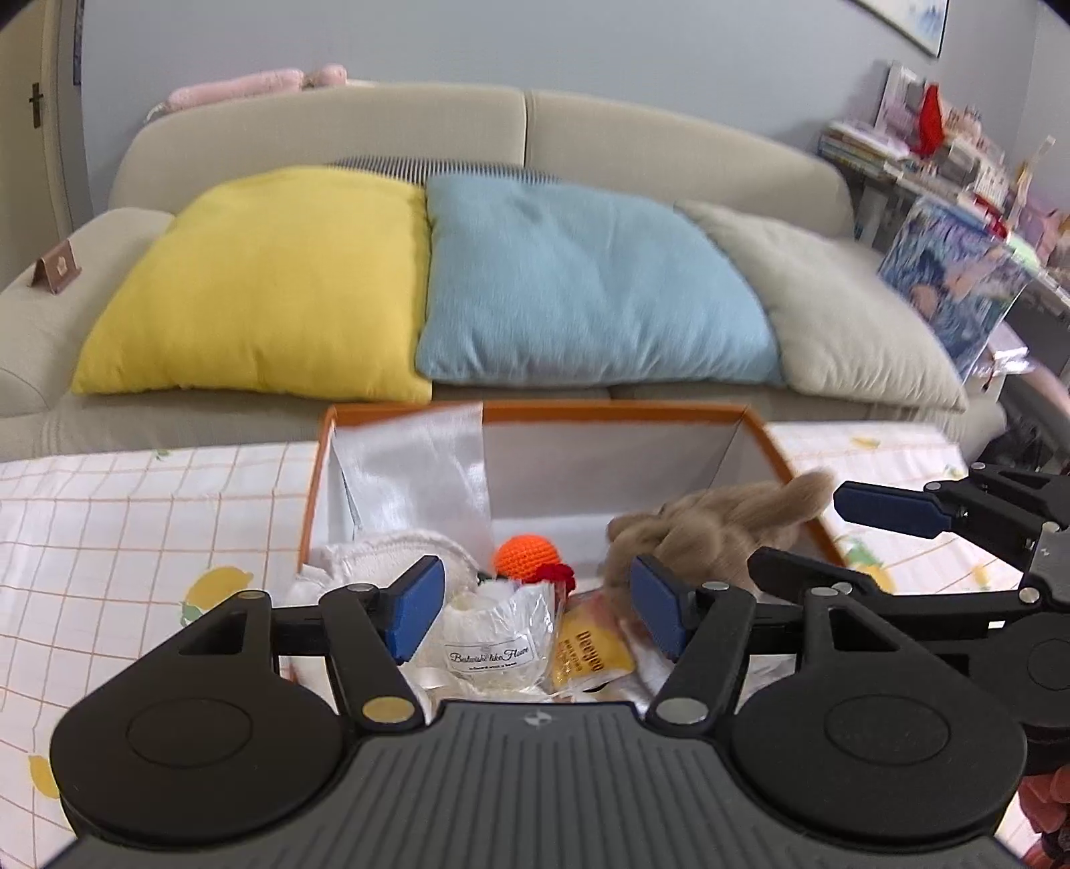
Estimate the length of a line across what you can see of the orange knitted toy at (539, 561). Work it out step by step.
True span: about 4.7 cm
Opposite edges: (495, 552), (571, 568)
Span in pixels = sqrt((571 - 495)^2 + (568 - 552)^2) = 78 px
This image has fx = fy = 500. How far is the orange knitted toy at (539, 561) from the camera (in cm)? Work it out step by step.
Depth = focal length * true span / span in pixels = 500 * 4.7 / 78 = 30.1 cm
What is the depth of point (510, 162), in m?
0.93
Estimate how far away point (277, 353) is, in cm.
40.1
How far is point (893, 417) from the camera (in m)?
0.61
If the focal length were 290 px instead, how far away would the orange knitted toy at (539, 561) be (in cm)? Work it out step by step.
Depth = focal length * true span / span in pixels = 290 * 4.7 / 78 = 17.5 cm
